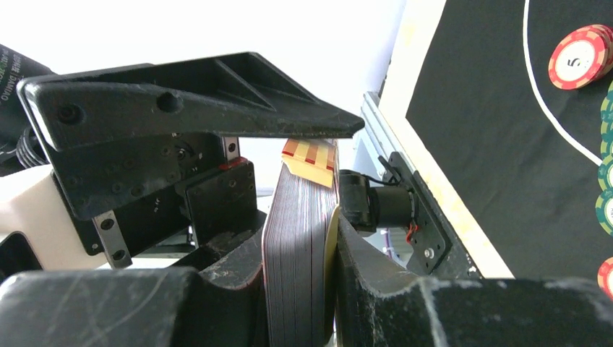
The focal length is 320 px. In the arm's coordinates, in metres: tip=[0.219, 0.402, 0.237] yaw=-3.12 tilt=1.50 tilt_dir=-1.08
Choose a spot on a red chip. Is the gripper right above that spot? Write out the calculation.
Red chip: pixel (580, 56)
Spot straight below the gripper: (308, 233)
Offset right in the image: about -0.005 m (as if seen from straight overhead; perspective puts the point's pixel right of the landing spot)
Offset up in the image: about 0.128 m
Image right, in the arm's axes = (cos(yaw), sin(yaw)) = (cos(-3.12), sin(-3.12)) = (-1.000, -0.022)
Image up, in the arm's axes = (-sin(yaw), cos(yaw)) = (0.022, -1.000)
Move = offset right * image right + offset up * image up = -0.005 * (-1.000, -0.022) + 0.128 * (0.022, -1.000) = (0.008, -0.128) m
Target = tip + move = (0.219, 0.402) + (0.008, -0.128) = (0.227, 0.274) m
Distance to move = sqrt(0.008^2 + (-0.128)^2) = 0.128 m
Lined up (within 0.02 m)? 0.128 >= 0.02, so no
